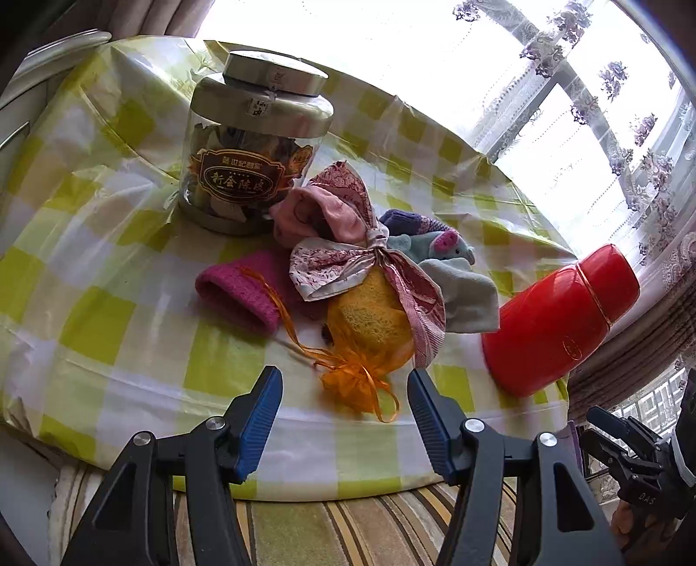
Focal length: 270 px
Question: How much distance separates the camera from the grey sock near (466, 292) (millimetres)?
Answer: About 280 mm.

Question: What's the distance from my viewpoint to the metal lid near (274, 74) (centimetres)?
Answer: It's about 14.4 cm away.

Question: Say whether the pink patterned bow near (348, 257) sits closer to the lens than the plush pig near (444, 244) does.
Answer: yep

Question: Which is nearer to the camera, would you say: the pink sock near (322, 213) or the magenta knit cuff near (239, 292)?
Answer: It looks like the magenta knit cuff is nearer.

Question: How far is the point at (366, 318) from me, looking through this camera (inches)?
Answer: The depth is 8.9 in.

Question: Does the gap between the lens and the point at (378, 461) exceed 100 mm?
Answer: yep

